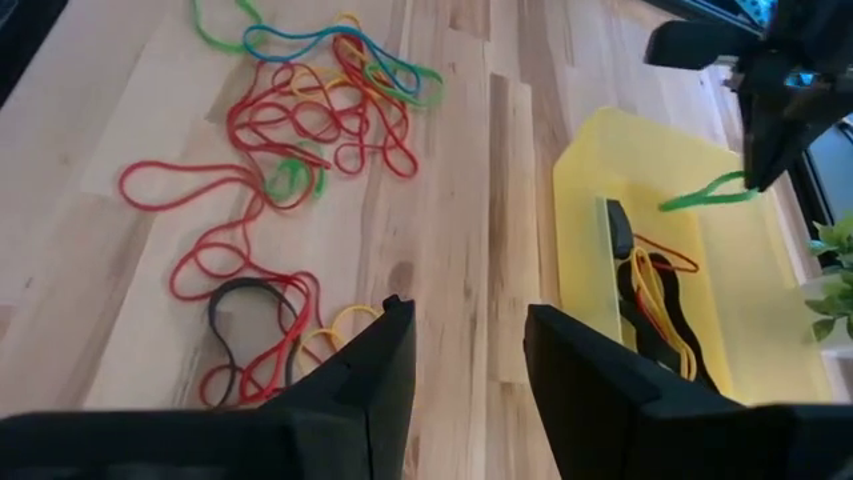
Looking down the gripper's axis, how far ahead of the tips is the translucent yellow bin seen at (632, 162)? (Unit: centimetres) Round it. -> 29 cm
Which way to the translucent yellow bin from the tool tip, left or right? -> Right
